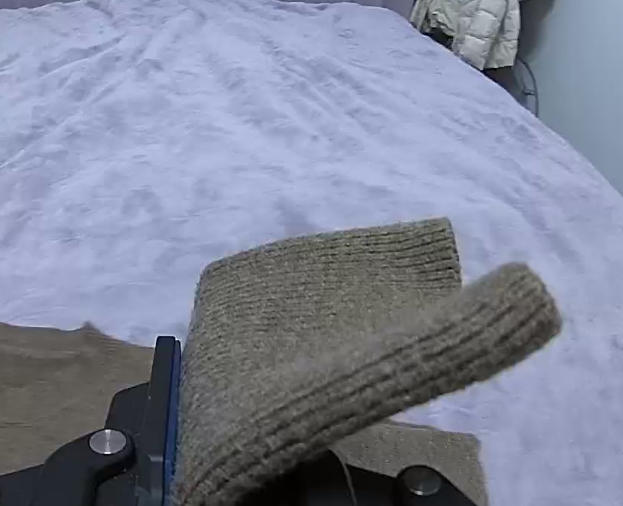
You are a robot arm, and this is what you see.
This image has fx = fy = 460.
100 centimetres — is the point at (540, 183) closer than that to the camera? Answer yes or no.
yes
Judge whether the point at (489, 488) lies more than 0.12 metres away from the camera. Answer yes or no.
yes
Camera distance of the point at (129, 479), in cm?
Looks like 6.7 centimetres.
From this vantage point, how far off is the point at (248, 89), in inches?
The depth is 25.6 inches.
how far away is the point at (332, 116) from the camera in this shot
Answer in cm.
It's 62.6 centimetres away.
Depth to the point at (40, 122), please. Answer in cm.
Approximately 51.9 centimetres.
